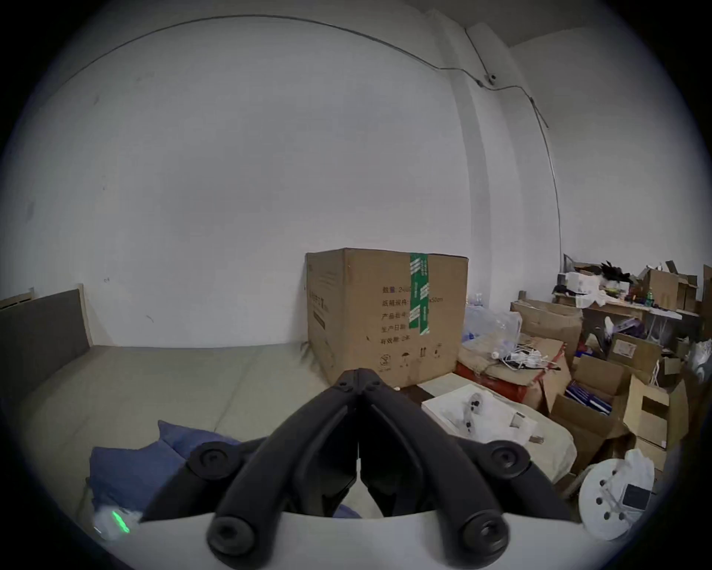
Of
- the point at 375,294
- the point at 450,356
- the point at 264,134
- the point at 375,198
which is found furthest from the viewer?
the point at 375,198

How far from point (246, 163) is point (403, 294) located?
1.053 metres

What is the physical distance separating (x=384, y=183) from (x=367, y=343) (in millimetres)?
1083

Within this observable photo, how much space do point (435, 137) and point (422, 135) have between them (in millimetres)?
166

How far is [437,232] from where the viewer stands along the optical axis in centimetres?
152.5

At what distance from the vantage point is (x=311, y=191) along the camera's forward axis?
3.615 feet

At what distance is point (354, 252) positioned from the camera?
59.0cm

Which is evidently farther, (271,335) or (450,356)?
(271,335)

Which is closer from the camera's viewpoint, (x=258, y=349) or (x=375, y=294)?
(x=375, y=294)

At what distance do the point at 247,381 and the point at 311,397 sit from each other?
272mm

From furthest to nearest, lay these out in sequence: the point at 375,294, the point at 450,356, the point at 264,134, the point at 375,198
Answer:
the point at 375,198, the point at 264,134, the point at 450,356, the point at 375,294

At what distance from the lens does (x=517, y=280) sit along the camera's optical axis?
1869 millimetres

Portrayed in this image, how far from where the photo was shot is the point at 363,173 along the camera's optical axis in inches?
47.70

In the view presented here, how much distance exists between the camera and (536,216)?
177.9 centimetres

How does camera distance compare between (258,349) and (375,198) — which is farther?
(375,198)

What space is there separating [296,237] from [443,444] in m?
1.155

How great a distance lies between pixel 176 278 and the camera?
2.776ft

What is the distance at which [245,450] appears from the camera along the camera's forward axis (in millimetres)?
50

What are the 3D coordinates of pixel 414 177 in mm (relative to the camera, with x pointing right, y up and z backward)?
(430, 789, -1376)

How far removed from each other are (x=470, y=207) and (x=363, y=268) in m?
1.648

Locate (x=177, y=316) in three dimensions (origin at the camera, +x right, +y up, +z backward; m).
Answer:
(-0.958, -0.168, -0.862)

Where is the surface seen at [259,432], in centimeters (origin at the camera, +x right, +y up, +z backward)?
(-26.3, -40.0, -44.5)

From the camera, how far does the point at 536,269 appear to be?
1.857 m
